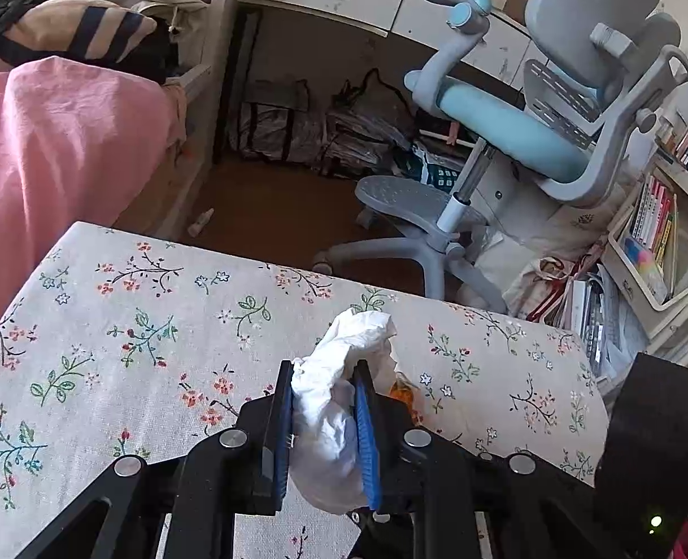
**Need depth of the crumpled white tissue at (339, 414) from the camera. Round it. Spell it out.**
Ten centimetres

**For the log: distance between the crumpled white tissue at (339, 414) and the grey-blue desk chair at (536, 132)? Round it. Spell it out.**
Fifty-eight centimetres

**Is the camera closer to the grey-blue desk chair at (536, 132) than to the floral tablecloth at (124, 324)?**
No

**Going by depth from the camera, is the spot at (365, 448) the nearer one relative to the spot at (131, 415)?**
Yes

**From the camera's point of view, is the spot at (295, 227) or the spot at (336, 82) farther away?**
The spot at (336, 82)

**How much further from the camera does the spot at (478, 230) appear to be than the spot at (63, 449)? Round it. Spell it out.**
Seventy-four centimetres

**what depth is the spot at (117, 131) at
Round it. Spell it out.**
Twenty-eight centimetres

